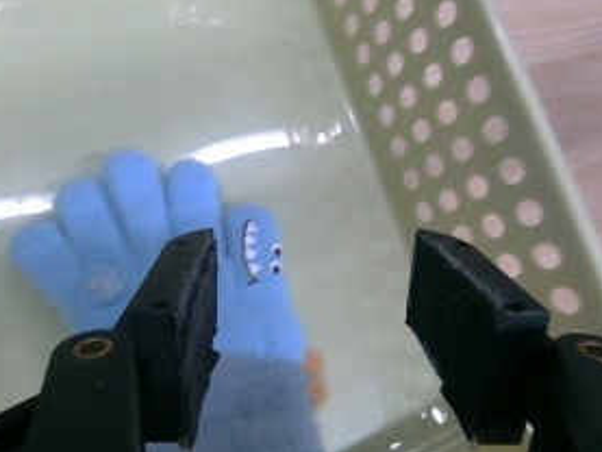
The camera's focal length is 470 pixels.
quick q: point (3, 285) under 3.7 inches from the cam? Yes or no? No.
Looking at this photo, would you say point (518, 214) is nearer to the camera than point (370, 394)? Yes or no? Yes.
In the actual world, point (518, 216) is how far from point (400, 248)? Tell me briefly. roughly 2.5 inches
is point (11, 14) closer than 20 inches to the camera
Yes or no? Yes.
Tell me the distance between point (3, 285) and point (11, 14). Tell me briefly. 4.4 inches
